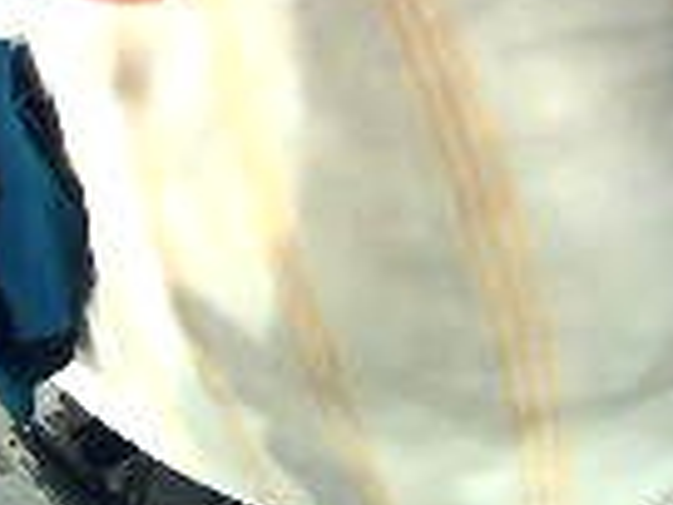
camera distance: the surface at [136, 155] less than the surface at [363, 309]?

no

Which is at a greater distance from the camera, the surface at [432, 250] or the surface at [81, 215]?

surface at [81, 215]

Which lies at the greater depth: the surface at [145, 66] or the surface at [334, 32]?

surface at [145, 66]

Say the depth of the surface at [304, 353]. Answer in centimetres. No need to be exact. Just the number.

15

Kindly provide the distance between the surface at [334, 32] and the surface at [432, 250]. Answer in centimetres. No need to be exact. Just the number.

7

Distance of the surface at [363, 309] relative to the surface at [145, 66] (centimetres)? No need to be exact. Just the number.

13

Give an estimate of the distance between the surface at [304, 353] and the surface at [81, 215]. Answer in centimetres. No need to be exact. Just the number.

15

